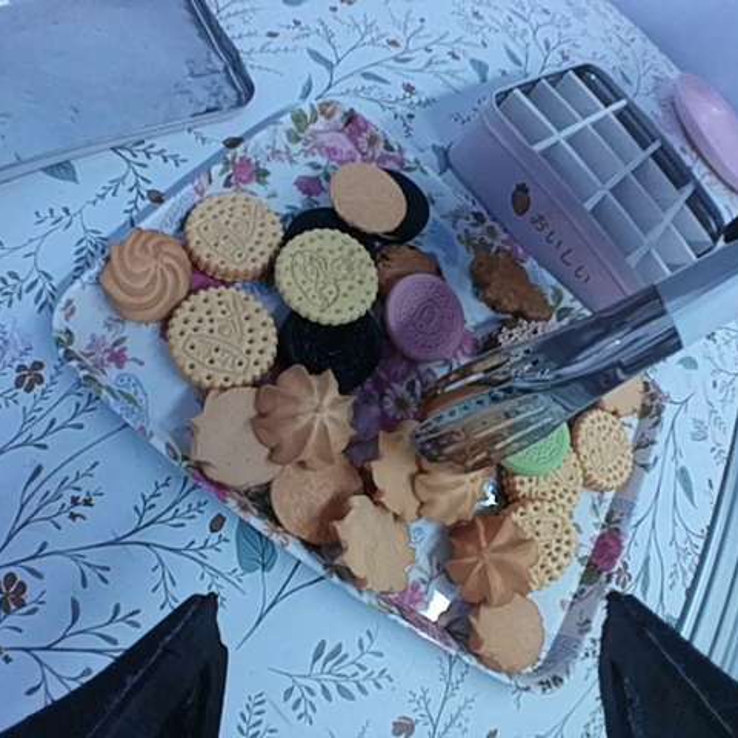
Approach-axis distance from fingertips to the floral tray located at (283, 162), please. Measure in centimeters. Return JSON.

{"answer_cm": 22.6}

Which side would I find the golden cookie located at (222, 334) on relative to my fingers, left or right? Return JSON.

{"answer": "left"}

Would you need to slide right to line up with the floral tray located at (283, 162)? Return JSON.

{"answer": false}

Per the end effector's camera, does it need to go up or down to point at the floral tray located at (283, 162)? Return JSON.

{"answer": "up"}

